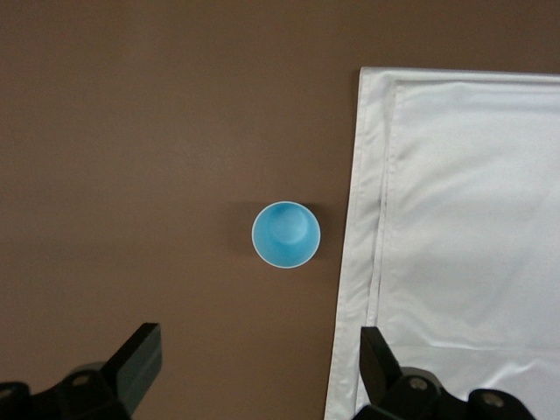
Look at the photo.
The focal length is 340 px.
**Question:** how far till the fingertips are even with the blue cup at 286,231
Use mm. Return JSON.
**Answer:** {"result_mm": 299}

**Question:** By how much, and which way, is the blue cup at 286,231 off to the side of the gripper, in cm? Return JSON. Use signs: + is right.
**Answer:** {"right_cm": 1.5}

